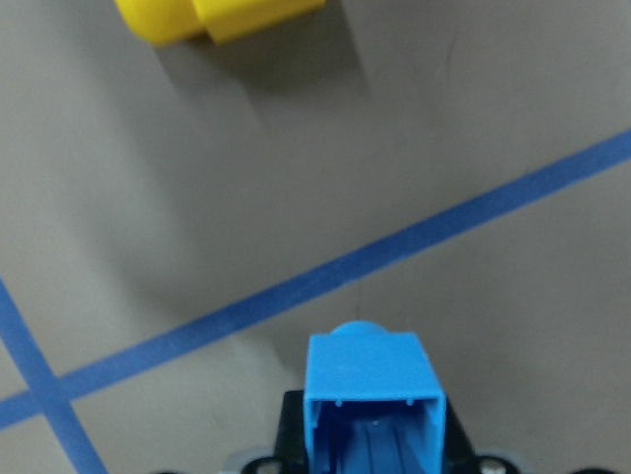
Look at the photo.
real distance pixel [593, 178] to pixel [65, 193] ... 0.18 m.
pixel [162, 22] distance from lens ... 0.14 m.
pixel [484, 366]–pixel [69, 321] distance ... 0.15 m.
Distance (pixel [162, 22], pixel [324, 346]) ... 0.10 m.
measured depth of pixel [324, 346] ... 0.15 m.
